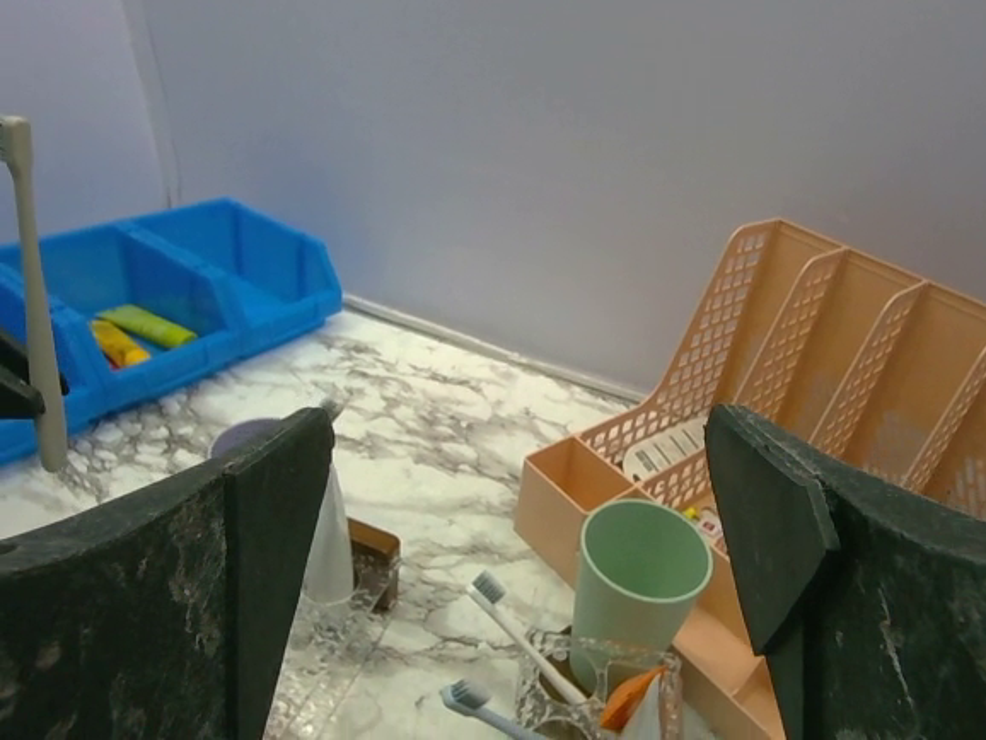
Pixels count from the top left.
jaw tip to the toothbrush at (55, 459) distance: 31.9 cm
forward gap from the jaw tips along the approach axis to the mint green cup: 10.2 cm
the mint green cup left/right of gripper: right
